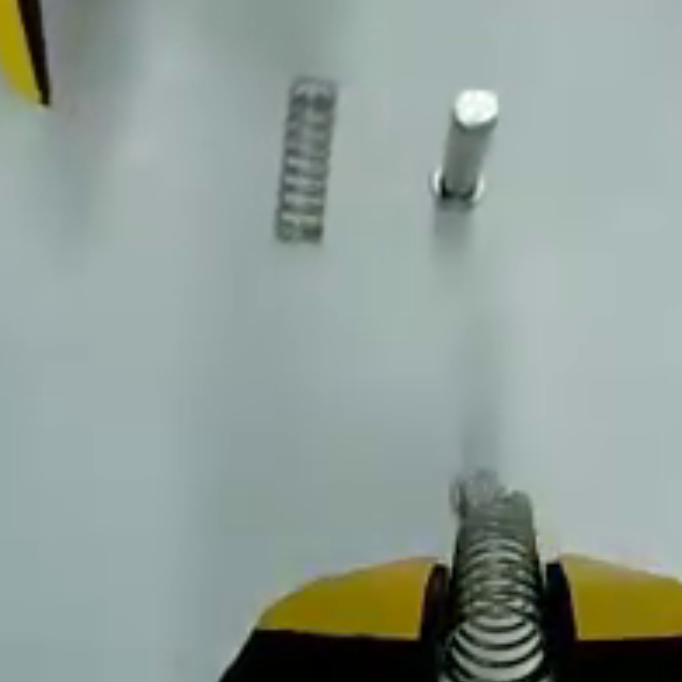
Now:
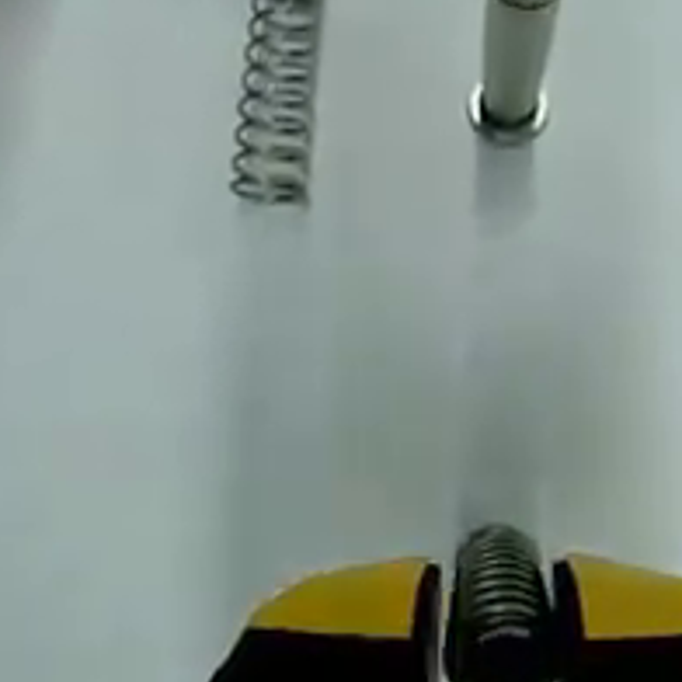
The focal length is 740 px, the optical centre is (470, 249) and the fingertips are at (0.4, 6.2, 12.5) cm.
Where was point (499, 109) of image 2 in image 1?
[452, 186]
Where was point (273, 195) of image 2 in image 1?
[301, 236]
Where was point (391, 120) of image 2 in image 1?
[381, 188]
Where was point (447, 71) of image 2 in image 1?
[417, 154]
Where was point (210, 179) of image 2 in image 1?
[255, 226]
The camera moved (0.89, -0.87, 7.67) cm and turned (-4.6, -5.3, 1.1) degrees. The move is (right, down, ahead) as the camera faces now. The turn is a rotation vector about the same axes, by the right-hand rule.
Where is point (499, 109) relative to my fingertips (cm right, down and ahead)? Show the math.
Same point in image 1: (452, 186)
Lens distortion: small
Corrected for the turn = (452, 186) rotated by (4.6, 5.3, -1.1) degrees = (519, 125)
Parallax in x = 519 - 499 = 20 px
Pixels from centre = 519 - 470 = 49 px
Depth = (focal length * move right - pixels from centre * move ahead) / parallax = (740 * 0.89 - 49 * 7.67) / 20 = (658.6 - 375.83) / 20 = 282.77 / 20 = 14.1 cm
Right of the camera = (x - centre x) * depth / focal length = (499 - 470) * 14.1 / 740 = 0.6 cm
Down from the camera = (y - centre y) * depth / focal length = (109 - 249) * 14.1 / 740 = -2.7 cm
Offset = (right, down, depth) - fingertips = (0.6, -2.7, 14.1) - (0.4, 6.2, 12.5) = (0.2, -8.9, 1.6) cm
If I closed now, would that point be between the fingertips? no
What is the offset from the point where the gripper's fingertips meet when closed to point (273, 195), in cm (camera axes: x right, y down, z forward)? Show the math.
Same point in image 1: (301, 236)
Lens distortion: small
Corrected for the turn = (301, 236) rotated by (4.6, 5.3, -1.1) degrees = (370, 180)
Parallax in x = 370 - 273 = 97 px
Pixels from centre = 370 - 470 = -100 px
Depth = (focal length * move right - pixels from centre * move ahead) / parallax = (740 * 0.89 - (-100) * 7.67) / 97 = (658.6 - (-767)) / 97 = 1425.6 / 97 = 14.7 cm
Right of the camera = (x - centre x) * depth / focal length = (273 - 470) * 14.7 / 740 = -3.9 cm
Down from the camera = (y - centre y) * depth / focal length = (195 - 249) * 14.7 / 740 = -1.1 cm
Offset = (right, down, depth) - fingertips = (-3.9, -1.1, 14.7) - (0.4, 6.2, 12.5) = (-4.3, -7.3, 2.2) cm
If I closed now, would that point be between the fingertips? no
